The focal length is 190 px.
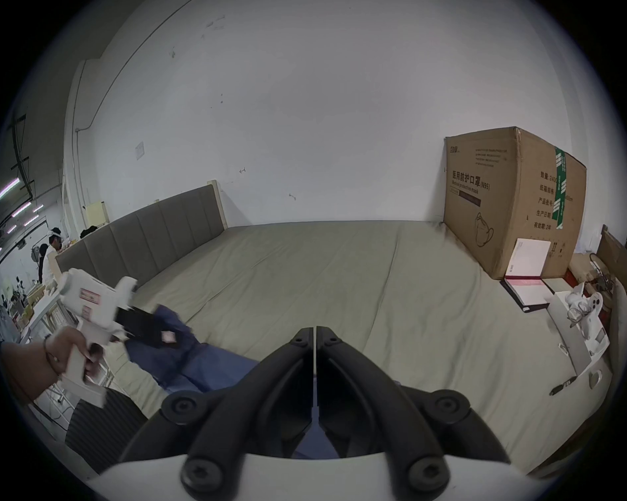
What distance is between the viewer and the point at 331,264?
0.660 metres

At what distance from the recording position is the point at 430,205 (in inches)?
37.30

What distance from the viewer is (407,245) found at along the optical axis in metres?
0.727

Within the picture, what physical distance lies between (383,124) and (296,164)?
1.816 feet

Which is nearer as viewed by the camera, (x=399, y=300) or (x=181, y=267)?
(x=399, y=300)

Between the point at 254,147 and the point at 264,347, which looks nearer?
the point at 264,347

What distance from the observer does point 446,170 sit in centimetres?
82.7

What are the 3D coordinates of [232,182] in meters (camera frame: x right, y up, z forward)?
(-0.576, 0.481, 1.198)

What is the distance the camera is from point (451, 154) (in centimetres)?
72.6

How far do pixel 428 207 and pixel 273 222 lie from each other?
1.005 meters

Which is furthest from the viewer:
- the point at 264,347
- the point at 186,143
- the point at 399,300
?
the point at 186,143

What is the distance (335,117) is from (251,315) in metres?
1.033

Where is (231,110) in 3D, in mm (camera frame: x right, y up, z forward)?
(-547, 940, 948)

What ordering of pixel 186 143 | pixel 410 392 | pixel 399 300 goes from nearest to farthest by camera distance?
pixel 410 392, pixel 399 300, pixel 186 143

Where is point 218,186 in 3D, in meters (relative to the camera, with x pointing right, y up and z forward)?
(-0.705, 0.476, 1.237)

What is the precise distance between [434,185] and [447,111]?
45.5 centimetres

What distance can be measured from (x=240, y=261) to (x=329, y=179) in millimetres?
673

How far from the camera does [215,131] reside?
1.038 metres

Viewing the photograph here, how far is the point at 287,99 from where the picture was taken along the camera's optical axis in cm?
86.4

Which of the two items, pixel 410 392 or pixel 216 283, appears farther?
pixel 216 283

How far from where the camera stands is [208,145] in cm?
109.7

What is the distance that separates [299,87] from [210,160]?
807 millimetres

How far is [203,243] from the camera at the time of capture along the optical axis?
1115 millimetres
